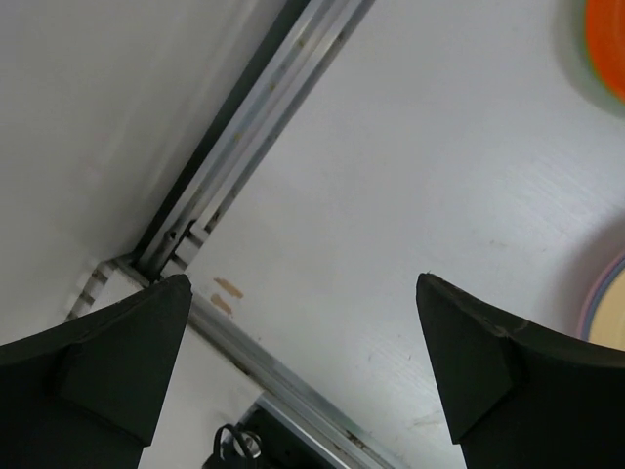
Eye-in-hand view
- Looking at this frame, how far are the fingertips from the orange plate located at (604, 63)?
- 281 mm.
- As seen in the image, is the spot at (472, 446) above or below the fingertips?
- Below.
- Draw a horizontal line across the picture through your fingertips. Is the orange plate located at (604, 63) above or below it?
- Above.
